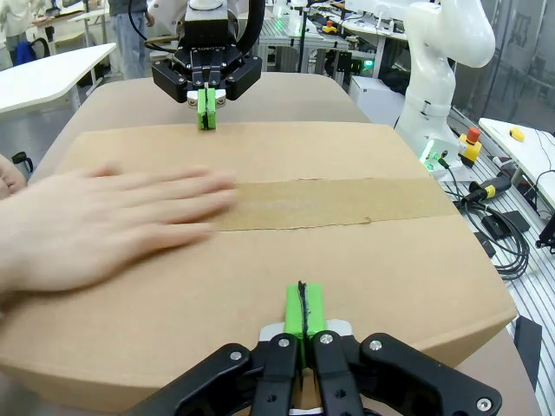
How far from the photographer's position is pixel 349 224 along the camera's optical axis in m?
0.213

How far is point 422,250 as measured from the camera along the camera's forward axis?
200 millimetres

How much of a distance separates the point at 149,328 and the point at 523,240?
0.705 m

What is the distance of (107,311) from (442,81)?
27.93 inches

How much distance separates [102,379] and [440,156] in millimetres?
779

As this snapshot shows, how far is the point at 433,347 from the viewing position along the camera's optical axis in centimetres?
15.0

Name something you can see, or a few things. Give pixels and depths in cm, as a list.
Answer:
- table [531,279]: 48.6 cm
- box [363,269]: 18.6 cm

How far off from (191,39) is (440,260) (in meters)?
0.332

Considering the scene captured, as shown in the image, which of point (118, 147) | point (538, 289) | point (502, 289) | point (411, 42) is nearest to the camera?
point (502, 289)

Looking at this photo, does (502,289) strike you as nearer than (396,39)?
Yes

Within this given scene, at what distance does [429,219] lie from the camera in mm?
223

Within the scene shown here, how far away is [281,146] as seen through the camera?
0.280 meters

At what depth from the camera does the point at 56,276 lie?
0.475 feet

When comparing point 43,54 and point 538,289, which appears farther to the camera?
point 43,54

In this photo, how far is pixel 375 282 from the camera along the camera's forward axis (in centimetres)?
17.9

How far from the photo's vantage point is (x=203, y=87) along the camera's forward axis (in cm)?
29.7

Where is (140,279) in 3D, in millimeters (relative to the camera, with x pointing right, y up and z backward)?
(-77, -39, -167)

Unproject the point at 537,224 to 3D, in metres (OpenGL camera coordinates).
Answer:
(0.676, -0.034, -0.608)
